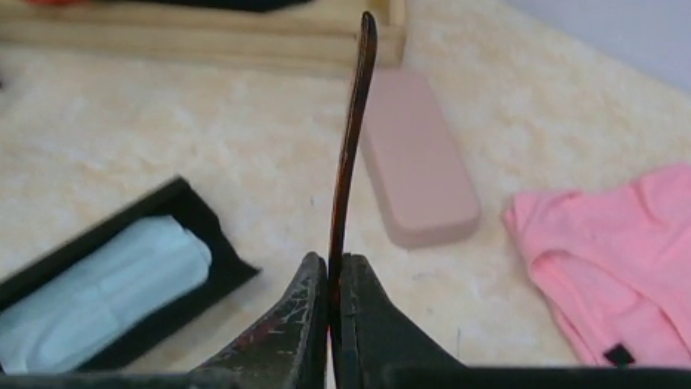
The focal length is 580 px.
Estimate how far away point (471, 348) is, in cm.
39.5
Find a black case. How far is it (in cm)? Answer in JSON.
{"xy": [173, 198], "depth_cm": 40.6}
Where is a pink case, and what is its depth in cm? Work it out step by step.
Position in the image: (423, 190)
Endpoints: (368, 172), (455, 143)
Size in the image = sqrt((455 - 368)^2 + (172 - 143)^2) = 92 px
Actual size ≈ 7.3 cm
Depth = focal length * actual size / size in the image = 580 * 7.3 / 92 = 46.0 cm
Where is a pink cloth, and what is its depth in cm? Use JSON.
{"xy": [647, 265], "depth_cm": 43.0}
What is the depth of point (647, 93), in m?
0.569
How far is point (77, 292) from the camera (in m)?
0.377
